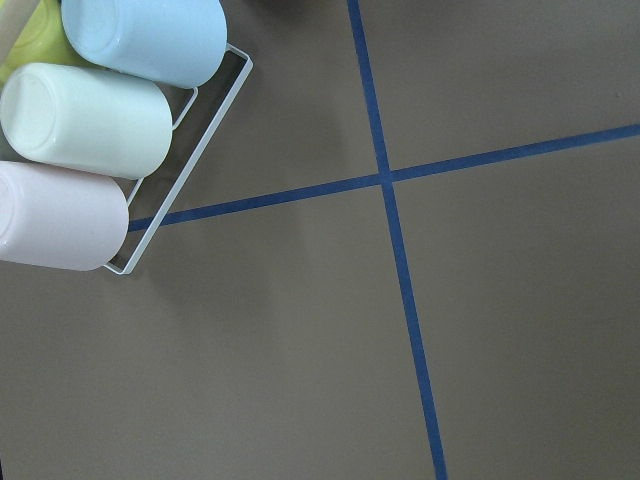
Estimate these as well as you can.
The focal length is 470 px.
* **Euclidean the surface at (462, 312)–the surface at (307, 205):** 164 millimetres
* **the surface at (379, 360) depth (from camera):** 406 millimetres
* **estimated depth of the surface at (601, 183):** 394 millimetres
* **true distance the surface at (458, 356) to the surface at (601, 183):** 191 millimetres
